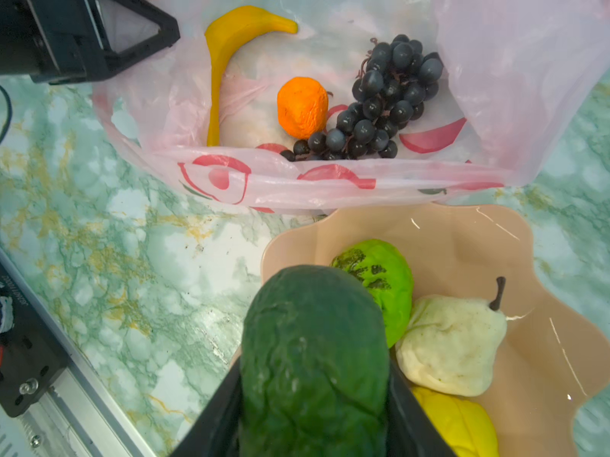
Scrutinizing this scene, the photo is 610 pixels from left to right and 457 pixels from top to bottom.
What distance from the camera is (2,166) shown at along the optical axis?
30.6 centimetres

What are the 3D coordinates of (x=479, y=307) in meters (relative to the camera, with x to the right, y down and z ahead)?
(0.111, 0.047, 0.166)

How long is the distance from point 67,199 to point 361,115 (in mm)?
340

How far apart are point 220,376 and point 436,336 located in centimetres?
19.6

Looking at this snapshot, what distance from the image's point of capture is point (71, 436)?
0.25 metres

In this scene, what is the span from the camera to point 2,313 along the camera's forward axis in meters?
0.26

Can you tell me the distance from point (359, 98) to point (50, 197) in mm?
362

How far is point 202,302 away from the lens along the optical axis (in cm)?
25.9

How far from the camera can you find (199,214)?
0.27m

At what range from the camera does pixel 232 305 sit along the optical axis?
10.11 inches

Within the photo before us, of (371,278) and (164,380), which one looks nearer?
(371,278)

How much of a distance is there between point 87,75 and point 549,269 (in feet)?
1.30

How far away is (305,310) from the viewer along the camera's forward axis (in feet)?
0.22

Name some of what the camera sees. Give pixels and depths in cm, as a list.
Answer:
- desk [119,237]: 27.8 cm
- black bracket [35,356]: 25.6 cm

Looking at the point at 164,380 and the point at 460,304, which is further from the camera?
the point at 164,380

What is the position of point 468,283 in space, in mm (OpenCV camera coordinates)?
(140, 44, 223)

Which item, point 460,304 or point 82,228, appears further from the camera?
point 82,228

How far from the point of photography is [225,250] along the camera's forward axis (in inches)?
10.47
